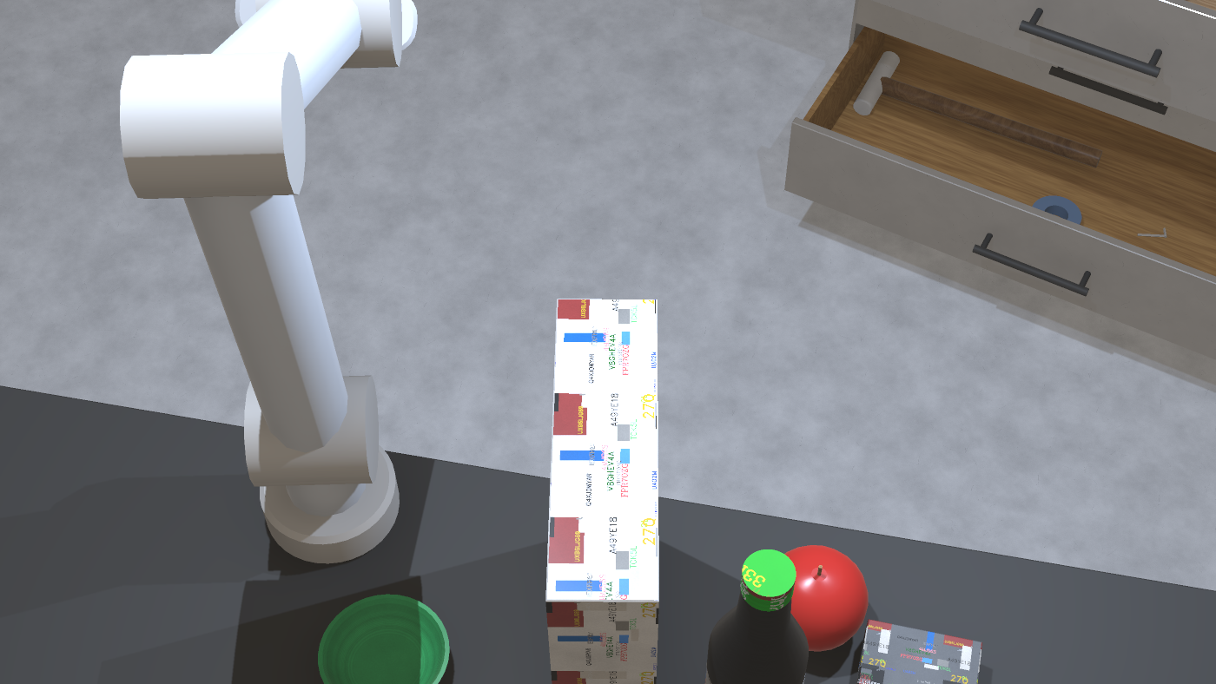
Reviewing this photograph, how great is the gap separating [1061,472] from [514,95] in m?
1.009

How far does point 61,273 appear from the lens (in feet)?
8.173

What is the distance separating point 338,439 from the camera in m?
1.148

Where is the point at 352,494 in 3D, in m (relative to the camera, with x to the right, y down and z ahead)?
(-0.178, 0.106, 1.216)

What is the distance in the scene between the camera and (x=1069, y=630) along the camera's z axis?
120.3 cm

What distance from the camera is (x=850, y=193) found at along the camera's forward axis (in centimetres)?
231.5

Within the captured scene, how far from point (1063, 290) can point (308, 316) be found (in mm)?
1438

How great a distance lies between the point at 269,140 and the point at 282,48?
9.5 centimetres

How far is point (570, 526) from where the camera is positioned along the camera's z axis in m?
0.936

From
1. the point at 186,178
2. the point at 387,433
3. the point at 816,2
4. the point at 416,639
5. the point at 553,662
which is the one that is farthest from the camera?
the point at 816,2

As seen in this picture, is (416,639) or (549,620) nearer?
(549,620)

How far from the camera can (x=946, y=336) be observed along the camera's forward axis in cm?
241.4

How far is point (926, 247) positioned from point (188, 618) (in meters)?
1.531

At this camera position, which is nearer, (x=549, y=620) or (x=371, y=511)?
(x=549, y=620)

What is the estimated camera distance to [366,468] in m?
1.159

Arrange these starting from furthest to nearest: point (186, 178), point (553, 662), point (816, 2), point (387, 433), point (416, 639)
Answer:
point (816, 2) > point (387, 433) > point (416, 639) > point (553, 662) > point (186, 178)

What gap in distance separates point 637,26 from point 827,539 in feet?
5.483

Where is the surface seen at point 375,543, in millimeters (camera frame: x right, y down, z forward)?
(-165, 143, 1240)

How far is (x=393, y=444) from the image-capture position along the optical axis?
7.591ft

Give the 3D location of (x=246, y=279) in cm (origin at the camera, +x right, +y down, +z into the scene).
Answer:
(-20.1, -3.5, 97.0)

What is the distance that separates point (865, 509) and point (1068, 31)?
0.685 metres

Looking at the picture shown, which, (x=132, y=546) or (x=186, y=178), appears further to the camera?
(x=132, y=546)

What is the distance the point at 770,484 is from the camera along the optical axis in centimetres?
227.2
